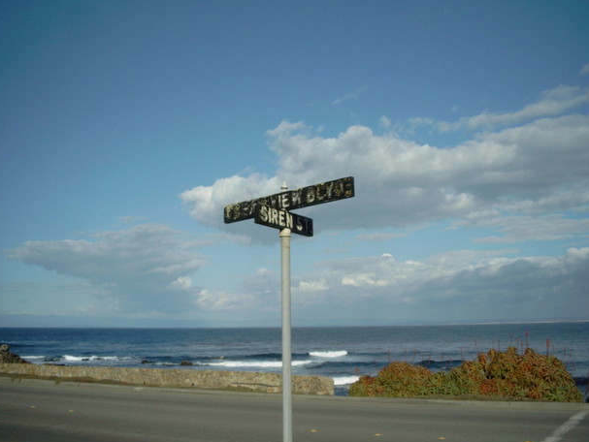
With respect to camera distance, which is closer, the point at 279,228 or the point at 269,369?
the point at 279,228

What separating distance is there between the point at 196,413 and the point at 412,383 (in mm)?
6633

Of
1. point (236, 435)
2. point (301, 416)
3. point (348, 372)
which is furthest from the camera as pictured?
point (348, 372)

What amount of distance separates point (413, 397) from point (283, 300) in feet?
36.2

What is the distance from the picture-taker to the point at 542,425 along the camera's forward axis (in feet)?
33.9

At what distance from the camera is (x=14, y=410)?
13.8m

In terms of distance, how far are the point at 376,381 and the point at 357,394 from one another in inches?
30.0

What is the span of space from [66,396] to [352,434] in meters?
11.2

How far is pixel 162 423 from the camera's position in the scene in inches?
460

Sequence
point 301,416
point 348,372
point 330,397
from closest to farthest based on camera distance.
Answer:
point 301,416 < point 330,397 < point 348,372

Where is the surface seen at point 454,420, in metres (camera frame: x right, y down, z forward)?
(3.56, 4.44, 11.10)

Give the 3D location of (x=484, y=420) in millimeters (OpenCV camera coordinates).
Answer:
(4196, 4400, 10994)

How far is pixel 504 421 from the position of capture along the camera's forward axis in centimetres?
1085

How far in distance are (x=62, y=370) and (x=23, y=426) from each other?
42.3 ft

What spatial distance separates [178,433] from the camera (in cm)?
1039

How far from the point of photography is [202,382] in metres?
19.4

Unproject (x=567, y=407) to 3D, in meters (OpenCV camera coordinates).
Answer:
(6.70, 4.59, 12.21)

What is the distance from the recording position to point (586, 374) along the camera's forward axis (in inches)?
1685

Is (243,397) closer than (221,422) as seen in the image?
No

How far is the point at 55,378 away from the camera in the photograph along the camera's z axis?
861 inches

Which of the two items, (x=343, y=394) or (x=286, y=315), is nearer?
(x=286, y=315)

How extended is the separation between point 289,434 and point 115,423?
28.8 feet

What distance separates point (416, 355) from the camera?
233 ft
